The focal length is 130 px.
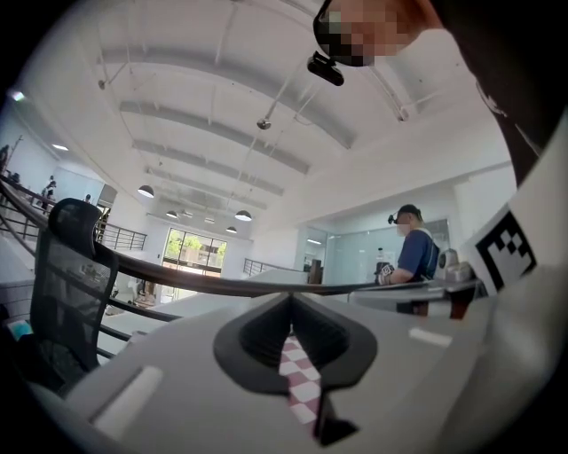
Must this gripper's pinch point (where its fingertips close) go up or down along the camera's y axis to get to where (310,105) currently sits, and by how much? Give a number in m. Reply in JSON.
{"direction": "up", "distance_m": 2.134}

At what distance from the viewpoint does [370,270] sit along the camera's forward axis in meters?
3.309

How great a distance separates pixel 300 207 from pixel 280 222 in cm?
102.6

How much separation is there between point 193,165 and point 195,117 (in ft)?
5.146

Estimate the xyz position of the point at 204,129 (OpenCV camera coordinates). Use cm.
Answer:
(-184.4, -219.5, 232.1)

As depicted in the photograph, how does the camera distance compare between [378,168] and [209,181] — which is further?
[209,181]

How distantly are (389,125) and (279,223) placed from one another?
396.8cm

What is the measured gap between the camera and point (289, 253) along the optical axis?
388.1 centimetres

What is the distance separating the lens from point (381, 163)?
1870mm

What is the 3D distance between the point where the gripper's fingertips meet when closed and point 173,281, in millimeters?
633

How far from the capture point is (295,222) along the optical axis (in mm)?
3801

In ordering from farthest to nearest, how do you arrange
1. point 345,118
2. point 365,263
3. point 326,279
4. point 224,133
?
point 326,279 → point 365,263 → point 224,133 → point 345,118

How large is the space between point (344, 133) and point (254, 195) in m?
3.885

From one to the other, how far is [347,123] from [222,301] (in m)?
3.610

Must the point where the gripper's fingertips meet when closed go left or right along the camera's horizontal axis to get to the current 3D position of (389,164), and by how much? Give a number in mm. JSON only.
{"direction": "right", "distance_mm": 1647}

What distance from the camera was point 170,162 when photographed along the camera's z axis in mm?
3343

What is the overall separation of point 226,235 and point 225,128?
438.0cm

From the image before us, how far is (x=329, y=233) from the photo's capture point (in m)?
4.559

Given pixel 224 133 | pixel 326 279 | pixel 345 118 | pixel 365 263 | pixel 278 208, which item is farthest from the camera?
pixel 278 208

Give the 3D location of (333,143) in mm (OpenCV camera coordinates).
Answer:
(931, -1685, 2359)

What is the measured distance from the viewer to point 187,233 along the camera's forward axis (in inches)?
203.55

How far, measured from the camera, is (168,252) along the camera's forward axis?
4886 mm

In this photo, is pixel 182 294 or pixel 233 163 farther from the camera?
pixel 182 294

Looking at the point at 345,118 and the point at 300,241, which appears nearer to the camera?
the point at 345,118

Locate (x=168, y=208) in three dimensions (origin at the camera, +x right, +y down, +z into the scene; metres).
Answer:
(-5.463, -0.825, 4.945)

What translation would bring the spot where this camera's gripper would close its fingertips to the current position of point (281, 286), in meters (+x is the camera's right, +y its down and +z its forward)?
(-0.037, 0.288, 0.607)

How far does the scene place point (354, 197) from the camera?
90.56 inches
